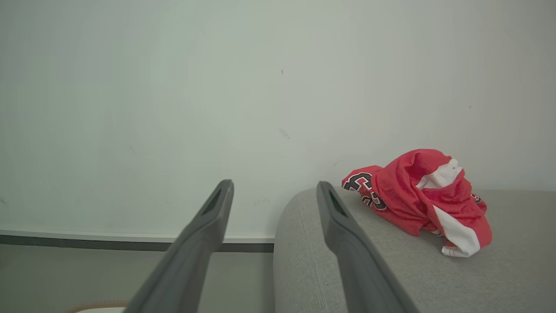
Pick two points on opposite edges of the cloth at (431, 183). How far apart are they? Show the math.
Real span: about 13.6 cm
Edges: (404, 230), (449, 156)
Span in the image = sqrt((449 - 404)^2 + (230 - 156)^2) = 87 px
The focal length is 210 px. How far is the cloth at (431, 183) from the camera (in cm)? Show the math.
Distance from the camera = focal length * real span / span in the image = 210 * 13.6 / 87 = 32.8 cm
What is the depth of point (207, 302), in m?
0.581
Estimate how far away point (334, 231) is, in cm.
8.1
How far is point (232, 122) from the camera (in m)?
0.576
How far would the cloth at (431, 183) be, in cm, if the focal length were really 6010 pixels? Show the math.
Distance from the camera = focal length * real span / span in the image = 6010 * 13.6 / 87 = 939.5 cm
